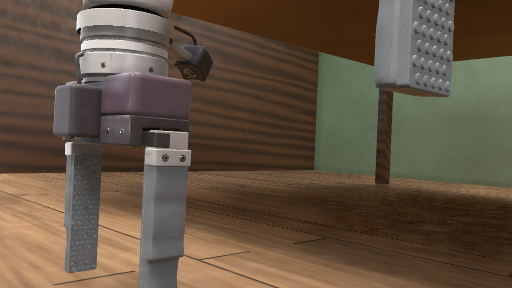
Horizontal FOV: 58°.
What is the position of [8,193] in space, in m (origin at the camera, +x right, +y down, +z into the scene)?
(-0.832, 0.166, 1.566)

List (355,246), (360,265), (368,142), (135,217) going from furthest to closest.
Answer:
(368,142) → (135,217) → (355,246) → (360,265)

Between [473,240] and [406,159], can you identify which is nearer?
[473,240]

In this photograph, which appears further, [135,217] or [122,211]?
[122,211]

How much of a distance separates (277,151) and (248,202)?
2109mm

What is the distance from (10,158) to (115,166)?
1.882 feet

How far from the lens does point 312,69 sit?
3.96 metres

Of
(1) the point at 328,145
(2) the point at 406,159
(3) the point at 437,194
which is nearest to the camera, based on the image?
(3) the point at 437,194

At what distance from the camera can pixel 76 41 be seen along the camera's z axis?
101.33 inches

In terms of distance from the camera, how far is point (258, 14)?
1.79 metres

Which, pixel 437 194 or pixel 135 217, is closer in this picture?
pixel 135 217

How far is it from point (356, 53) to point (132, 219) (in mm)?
1668

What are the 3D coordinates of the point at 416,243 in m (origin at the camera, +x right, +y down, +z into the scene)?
(0.349, 0.217, 1.014)

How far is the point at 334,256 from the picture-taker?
0.86 metres

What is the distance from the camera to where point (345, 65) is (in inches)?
150.01

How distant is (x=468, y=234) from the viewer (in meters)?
1.16

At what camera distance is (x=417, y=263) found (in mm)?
834

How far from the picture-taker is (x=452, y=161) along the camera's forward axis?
314.7 cm

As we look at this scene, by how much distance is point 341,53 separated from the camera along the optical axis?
246.2cm

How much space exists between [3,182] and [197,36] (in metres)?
1.64

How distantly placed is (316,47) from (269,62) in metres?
1.29

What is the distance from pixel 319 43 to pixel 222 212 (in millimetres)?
1200

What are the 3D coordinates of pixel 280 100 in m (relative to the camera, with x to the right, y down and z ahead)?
(0.195, -0.346, 3.704)
